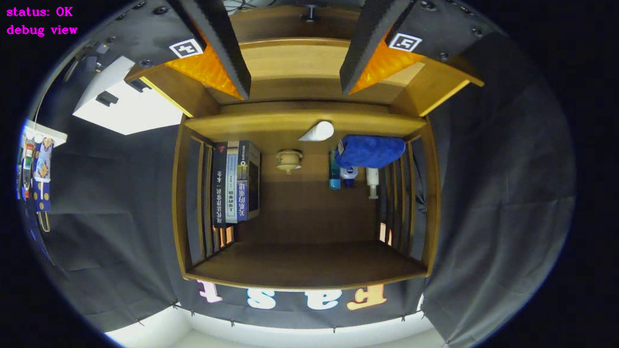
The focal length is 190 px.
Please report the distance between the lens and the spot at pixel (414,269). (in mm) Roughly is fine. 379
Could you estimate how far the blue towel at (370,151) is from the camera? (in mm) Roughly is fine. 500
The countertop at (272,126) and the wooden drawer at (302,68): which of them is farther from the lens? countertop
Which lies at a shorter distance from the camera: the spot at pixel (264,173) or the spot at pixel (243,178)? spot at pixel (243,178)
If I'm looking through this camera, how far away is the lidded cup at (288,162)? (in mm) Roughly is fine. 640
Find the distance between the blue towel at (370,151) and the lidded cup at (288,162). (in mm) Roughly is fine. 273
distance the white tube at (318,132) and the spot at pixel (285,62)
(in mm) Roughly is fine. 193
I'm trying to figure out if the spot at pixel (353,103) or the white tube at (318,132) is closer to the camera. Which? white tube at (318,132)
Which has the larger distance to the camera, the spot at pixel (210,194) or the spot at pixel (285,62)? spot at pixel (210,194)
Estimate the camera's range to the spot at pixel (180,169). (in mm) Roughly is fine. 354
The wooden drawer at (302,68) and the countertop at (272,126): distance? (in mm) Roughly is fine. 174
